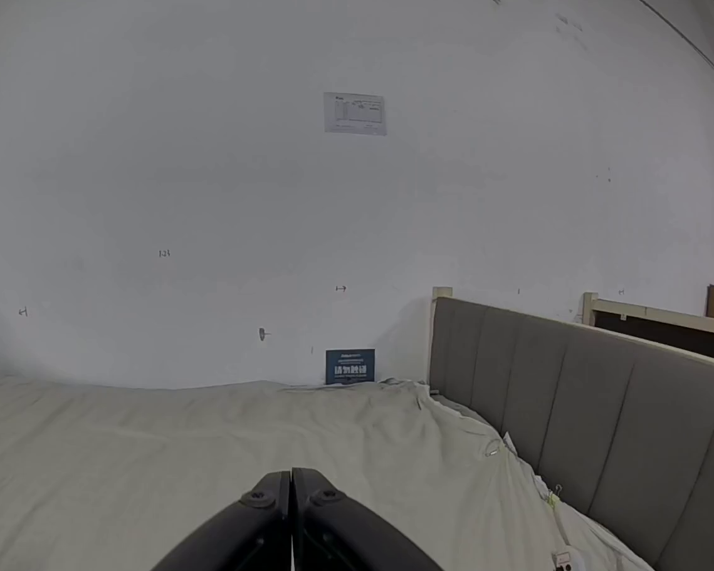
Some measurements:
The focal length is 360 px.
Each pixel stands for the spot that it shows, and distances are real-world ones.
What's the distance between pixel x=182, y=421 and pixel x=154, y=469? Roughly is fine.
~25cm
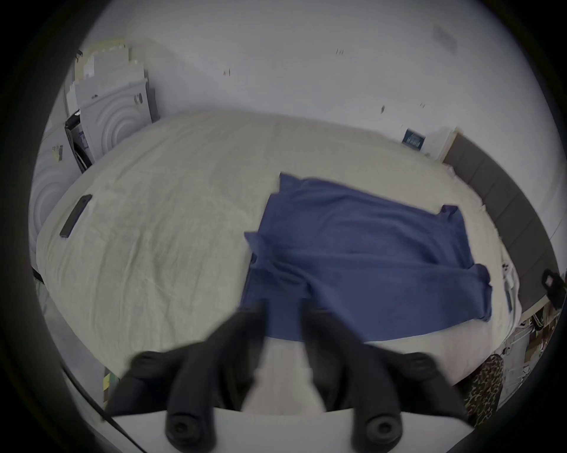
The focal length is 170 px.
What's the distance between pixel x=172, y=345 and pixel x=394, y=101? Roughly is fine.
~136cm
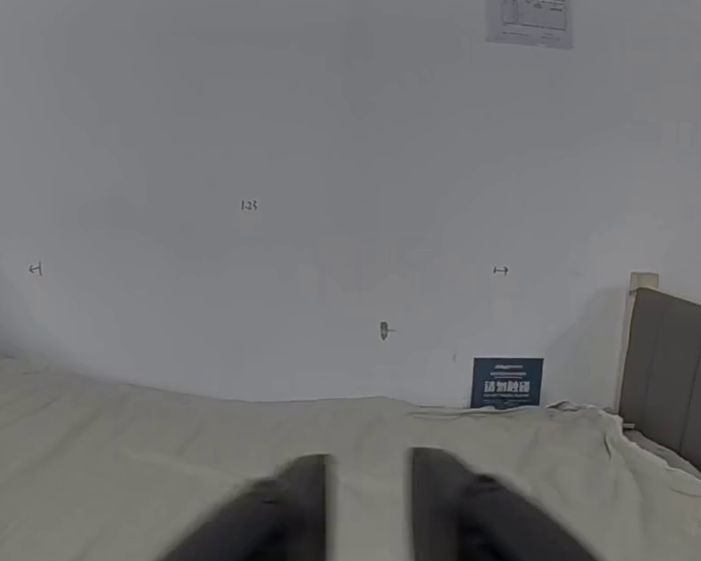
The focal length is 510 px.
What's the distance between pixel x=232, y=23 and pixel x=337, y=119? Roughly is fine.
~37cm
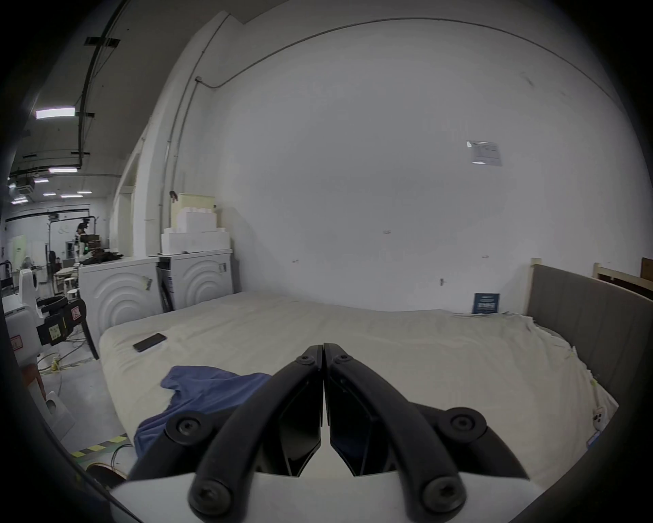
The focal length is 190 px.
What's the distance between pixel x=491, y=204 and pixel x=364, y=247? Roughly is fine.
~84cm
